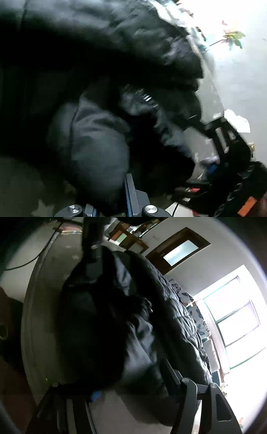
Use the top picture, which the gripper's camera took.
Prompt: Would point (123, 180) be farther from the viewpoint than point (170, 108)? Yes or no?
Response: no

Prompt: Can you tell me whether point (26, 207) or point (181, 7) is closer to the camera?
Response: point (26, 207)

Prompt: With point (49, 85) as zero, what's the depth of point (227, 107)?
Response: 1196 mm

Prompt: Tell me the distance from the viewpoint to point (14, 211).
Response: 106 mm

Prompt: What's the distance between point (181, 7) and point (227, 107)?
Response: 1214 mm

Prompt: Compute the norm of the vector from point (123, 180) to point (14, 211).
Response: 138 mm

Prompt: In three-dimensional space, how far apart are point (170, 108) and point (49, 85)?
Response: 136 mm

